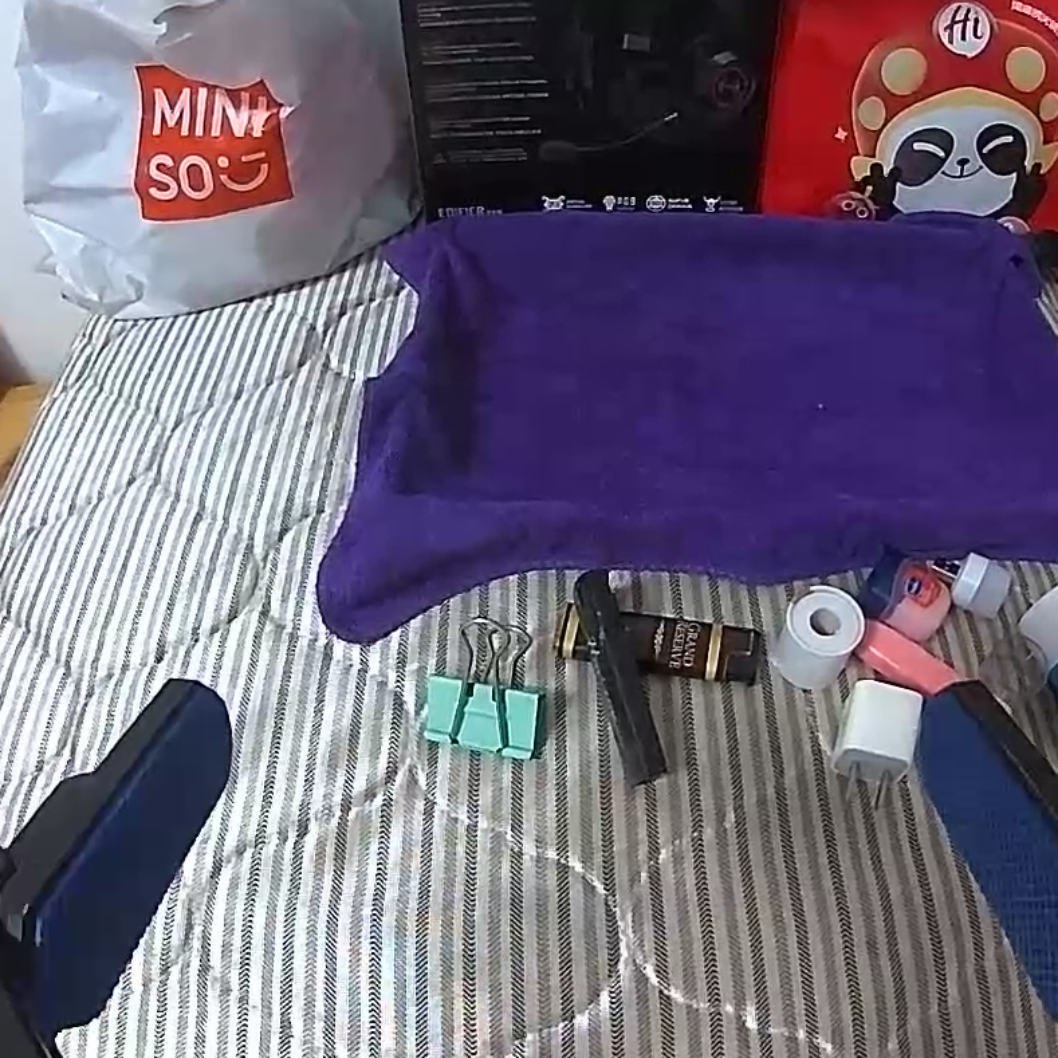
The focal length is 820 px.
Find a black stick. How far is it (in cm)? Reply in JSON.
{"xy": [626, 701], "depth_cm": 27.9}
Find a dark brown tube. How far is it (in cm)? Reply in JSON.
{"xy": [673, 644], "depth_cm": 30.6}
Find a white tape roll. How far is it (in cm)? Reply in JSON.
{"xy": [817, 634], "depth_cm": 28.5}
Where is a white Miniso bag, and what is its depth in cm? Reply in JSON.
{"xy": [177, 85], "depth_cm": 34.8}
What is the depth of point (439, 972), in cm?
23.1
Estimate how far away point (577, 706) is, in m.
0.300
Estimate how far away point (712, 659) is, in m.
0.302
